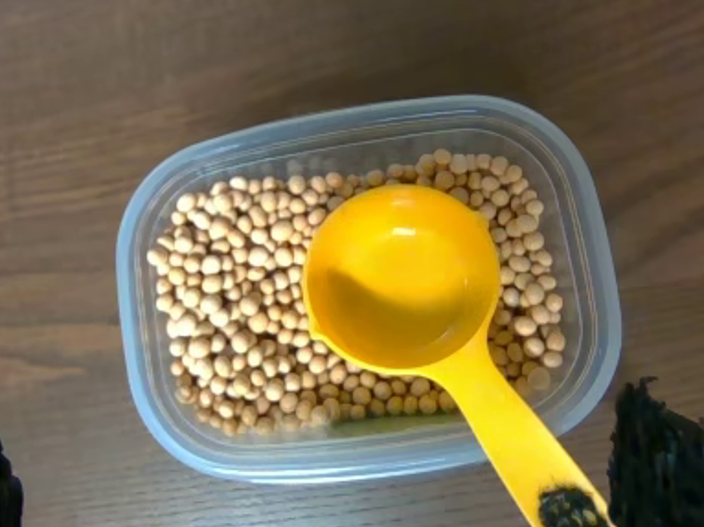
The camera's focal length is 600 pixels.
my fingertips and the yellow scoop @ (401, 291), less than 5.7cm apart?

no

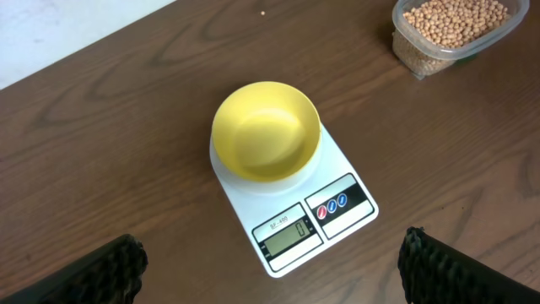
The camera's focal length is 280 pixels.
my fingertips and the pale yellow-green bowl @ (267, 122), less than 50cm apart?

yes

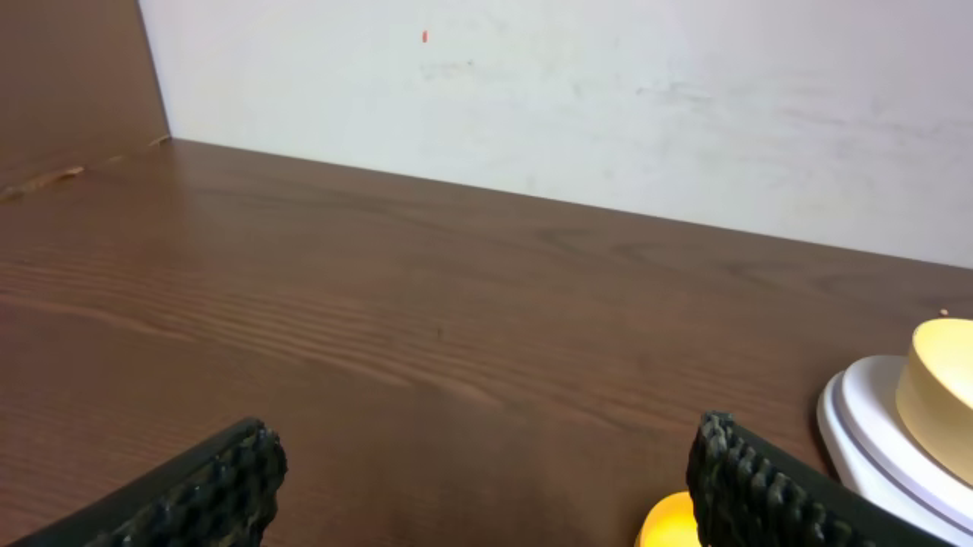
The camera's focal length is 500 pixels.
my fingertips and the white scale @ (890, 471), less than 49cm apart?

yes

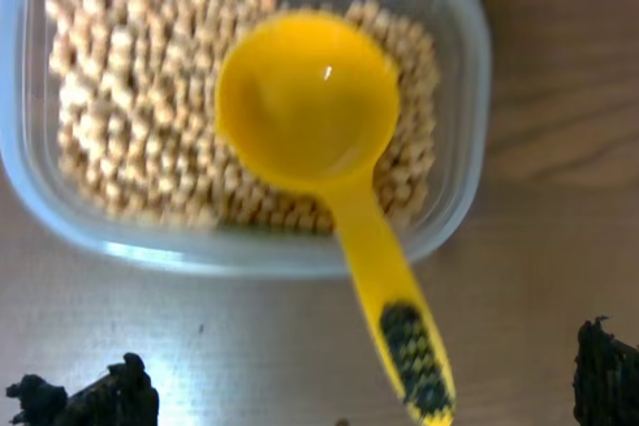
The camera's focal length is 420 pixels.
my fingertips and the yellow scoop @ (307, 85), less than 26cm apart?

yes

